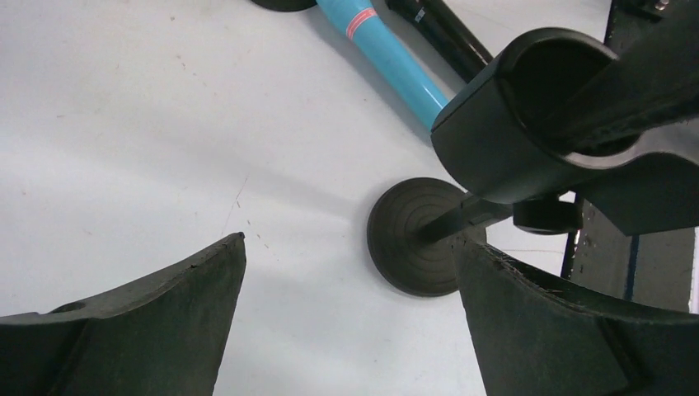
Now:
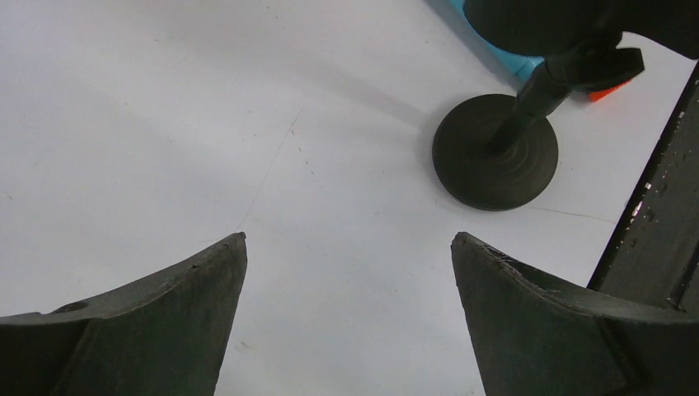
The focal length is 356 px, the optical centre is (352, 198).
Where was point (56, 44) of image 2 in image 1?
out of view
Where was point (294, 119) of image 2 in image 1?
[239, 190]
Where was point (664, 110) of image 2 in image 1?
hidden
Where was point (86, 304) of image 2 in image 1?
on the gripper
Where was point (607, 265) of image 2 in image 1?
hidden
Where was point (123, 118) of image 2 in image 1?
[21, 212]
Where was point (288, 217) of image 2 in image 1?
[245, 301]
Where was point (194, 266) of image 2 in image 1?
on the gripper
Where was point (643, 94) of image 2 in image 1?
hidden
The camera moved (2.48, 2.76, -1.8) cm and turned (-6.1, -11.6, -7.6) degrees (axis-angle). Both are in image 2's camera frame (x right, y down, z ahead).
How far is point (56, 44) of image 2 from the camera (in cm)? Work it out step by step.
Same point in image 1: out of view, so can't triangulate
Depth by eye ≈ 38.8 cm
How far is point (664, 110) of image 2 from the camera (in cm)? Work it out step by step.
Same point in image 1: hidden, so can't triangulate
Depth by eye ≈ 33.0 cm
